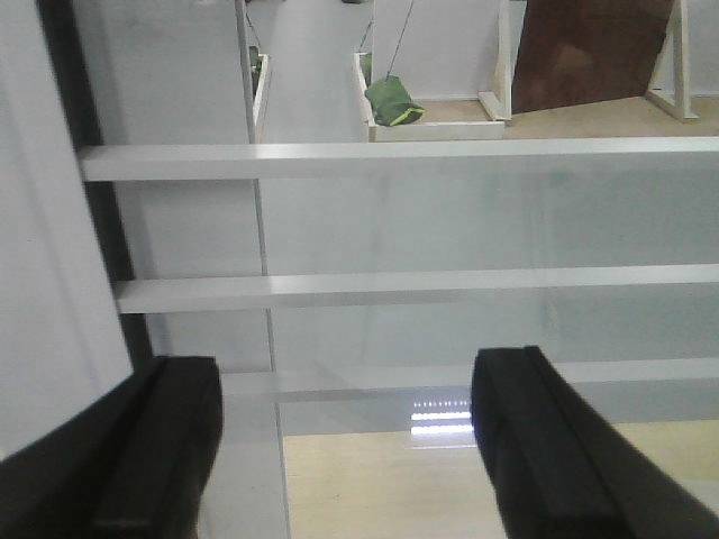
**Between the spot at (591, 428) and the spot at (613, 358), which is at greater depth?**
The spot at (613, 358)

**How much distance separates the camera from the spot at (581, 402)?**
10.1 cm

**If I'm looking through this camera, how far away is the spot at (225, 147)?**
29.0 cm

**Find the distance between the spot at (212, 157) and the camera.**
27.4 cm

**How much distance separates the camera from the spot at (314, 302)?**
31.2 cm

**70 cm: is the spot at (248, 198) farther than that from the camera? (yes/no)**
No

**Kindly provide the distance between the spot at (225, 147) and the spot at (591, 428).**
23.7 cm

